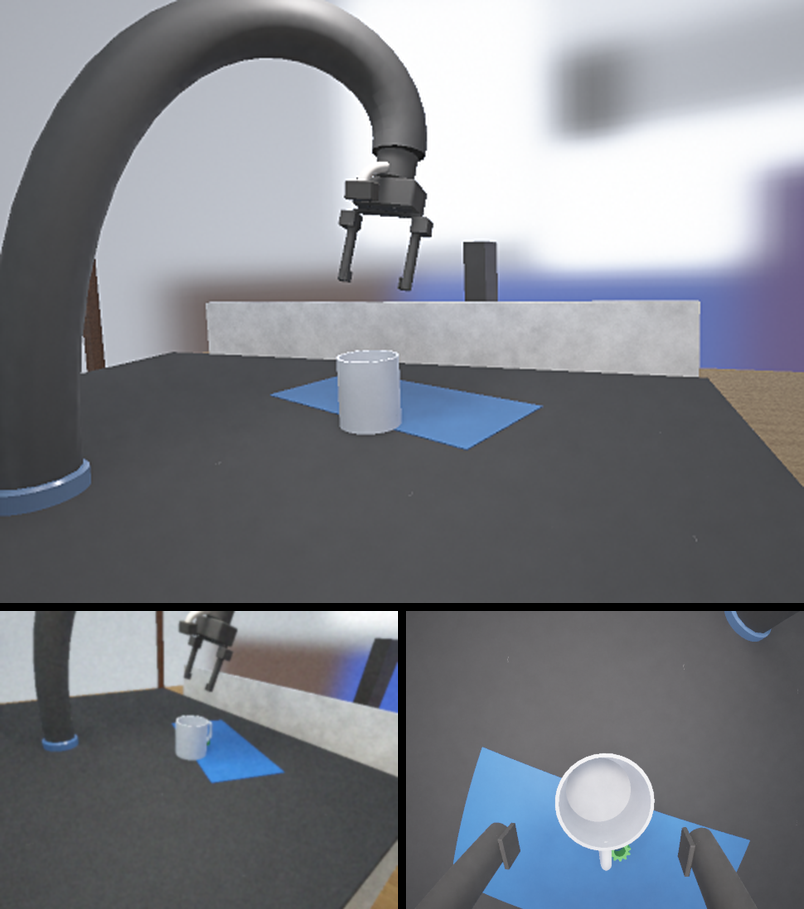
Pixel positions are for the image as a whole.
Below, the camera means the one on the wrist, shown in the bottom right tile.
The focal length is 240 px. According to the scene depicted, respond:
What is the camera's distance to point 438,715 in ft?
0.93

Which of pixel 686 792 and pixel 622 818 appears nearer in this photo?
pixel 622 818

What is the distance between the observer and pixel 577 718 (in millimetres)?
300

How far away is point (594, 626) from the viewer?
301mm

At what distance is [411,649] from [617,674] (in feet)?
1.08

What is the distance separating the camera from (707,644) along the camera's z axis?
31.6cm

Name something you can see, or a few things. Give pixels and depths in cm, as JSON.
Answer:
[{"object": "mug", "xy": [604, 803], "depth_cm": 29.8}, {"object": "gear", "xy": [620, 853], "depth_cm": 29.2}]

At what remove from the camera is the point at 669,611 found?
311 millimetres

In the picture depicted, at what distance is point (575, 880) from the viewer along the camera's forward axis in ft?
0.98

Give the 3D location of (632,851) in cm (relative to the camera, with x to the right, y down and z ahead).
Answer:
(3.5, 12.1, 30.5)

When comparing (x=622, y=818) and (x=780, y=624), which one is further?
(x=780, y=624)

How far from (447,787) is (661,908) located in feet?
1.15

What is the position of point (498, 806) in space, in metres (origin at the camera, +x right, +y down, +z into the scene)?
(-0.137, 0.060, 0.289)

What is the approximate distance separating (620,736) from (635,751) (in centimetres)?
2.8

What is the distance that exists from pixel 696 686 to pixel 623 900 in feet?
1.04

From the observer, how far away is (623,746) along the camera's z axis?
305 mm

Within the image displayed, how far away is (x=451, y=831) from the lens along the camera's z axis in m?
0.28

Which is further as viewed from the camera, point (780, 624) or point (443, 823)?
point (780, 624)
